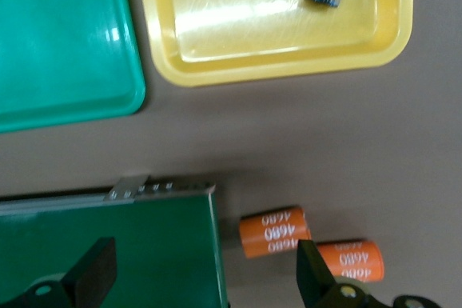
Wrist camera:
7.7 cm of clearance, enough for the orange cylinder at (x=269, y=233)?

yep

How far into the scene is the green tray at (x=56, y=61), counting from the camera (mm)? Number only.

343

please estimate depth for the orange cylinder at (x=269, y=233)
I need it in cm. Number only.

35.6

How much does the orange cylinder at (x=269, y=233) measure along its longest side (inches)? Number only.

3.0

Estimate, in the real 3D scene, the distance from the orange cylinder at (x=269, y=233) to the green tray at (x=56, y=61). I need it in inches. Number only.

12.2

